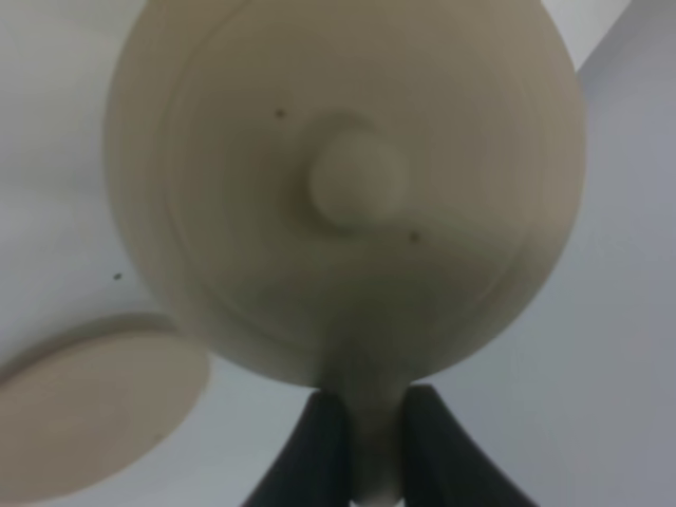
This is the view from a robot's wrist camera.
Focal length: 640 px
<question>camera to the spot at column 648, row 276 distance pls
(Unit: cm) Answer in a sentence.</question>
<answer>The camera is separated from the spot at column 648, row 276 by 37.5 centimetres.</answer>
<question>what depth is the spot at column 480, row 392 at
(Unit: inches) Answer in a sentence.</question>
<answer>The depth of the spot at column 480, row 392 is 17.4 inches.</answer>
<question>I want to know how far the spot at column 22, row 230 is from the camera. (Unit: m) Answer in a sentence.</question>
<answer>Seen from the camera, the spot at column 22, row 230 lies at a depth of 0.199 metres.</answer>
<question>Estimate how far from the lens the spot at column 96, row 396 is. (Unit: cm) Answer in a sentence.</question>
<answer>The depth of the spot at column 96, row 396 is 27.0 centimetres.</answer>
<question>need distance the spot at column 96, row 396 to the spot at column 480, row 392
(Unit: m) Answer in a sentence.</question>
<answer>The spot at column 96, row 396 and the spot at column 480, row 392 are 0.264 metres apart.</answer>
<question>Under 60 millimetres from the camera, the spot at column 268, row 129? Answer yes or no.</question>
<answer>No.</answer>
